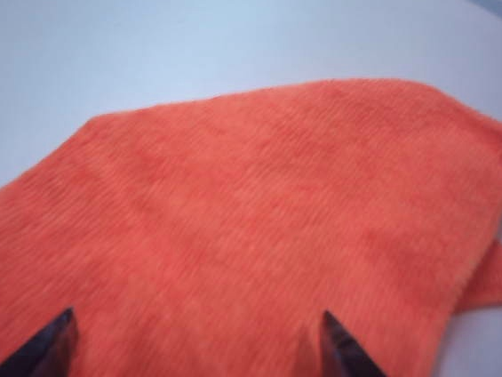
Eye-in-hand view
How far forward until the jaws are level with the cloth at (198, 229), in cm?

4.7

